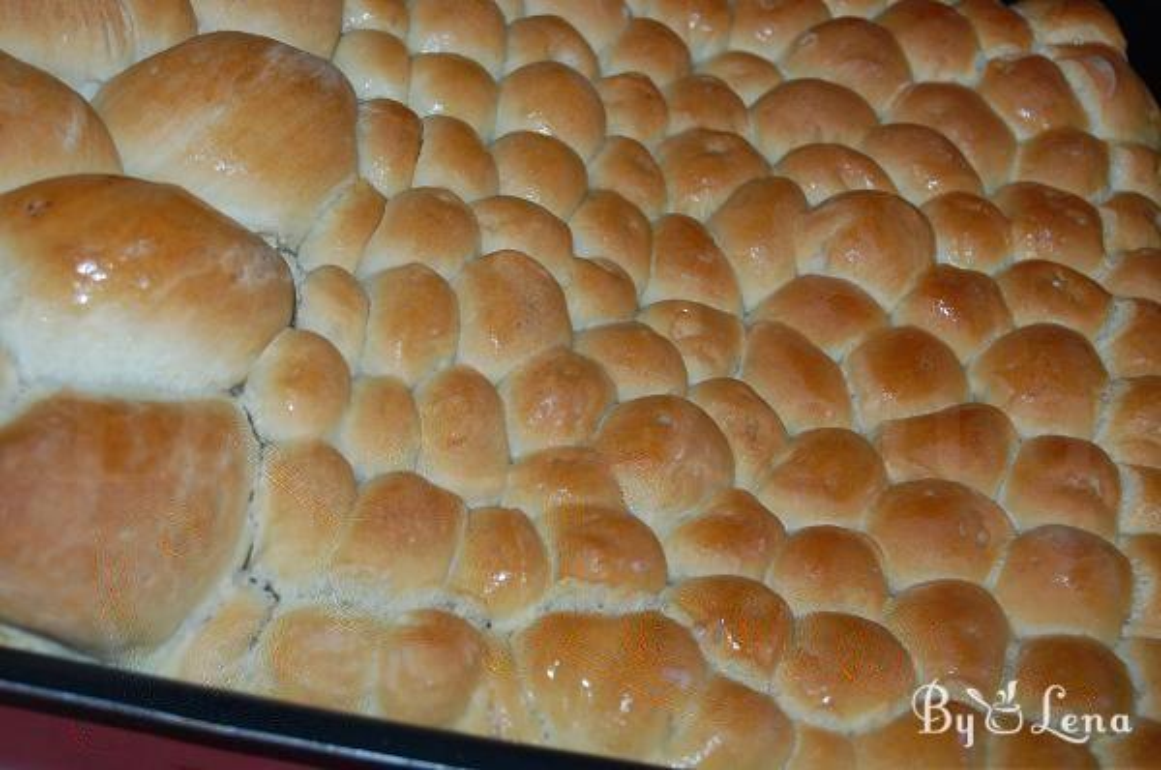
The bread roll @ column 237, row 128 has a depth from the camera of 52.5 cm.
